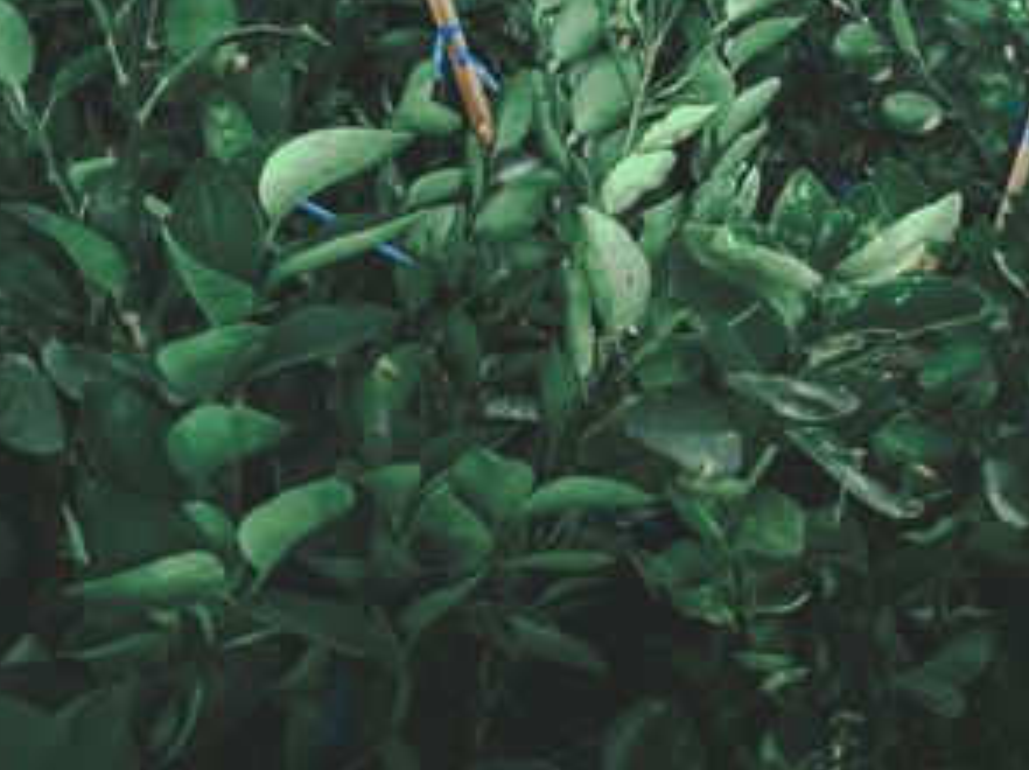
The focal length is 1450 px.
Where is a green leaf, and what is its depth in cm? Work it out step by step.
Position in the image: (155, 582)
Opposite edges: (68, 596), (225, 572)
Size in the image = √((225 - 68)² + (596 - 572)²) = 159 px
True size ≈ 7.0 cm
Depth = focal length × true size / size in the image = 1450 × 7.0 / 159 = 63.8 cm
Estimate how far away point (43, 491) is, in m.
0.930
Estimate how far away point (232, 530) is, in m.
0.681
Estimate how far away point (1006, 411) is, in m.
0.949
